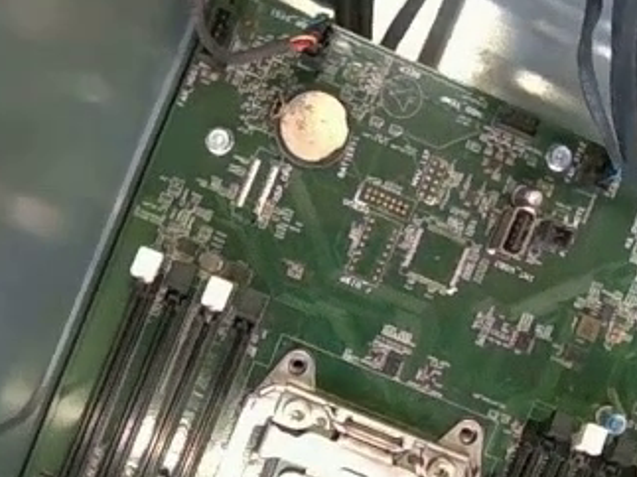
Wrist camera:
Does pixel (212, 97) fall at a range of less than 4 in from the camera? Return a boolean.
False

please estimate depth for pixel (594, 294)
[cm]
Pixel (594, 294) sits about 23.5 cm away.

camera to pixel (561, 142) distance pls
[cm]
About 23.5 cm from the camera.

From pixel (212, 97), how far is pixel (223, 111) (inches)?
approx 0.2 in

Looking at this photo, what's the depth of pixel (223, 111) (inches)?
Approximately 9.2 in.

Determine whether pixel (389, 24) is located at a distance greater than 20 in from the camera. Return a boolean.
False

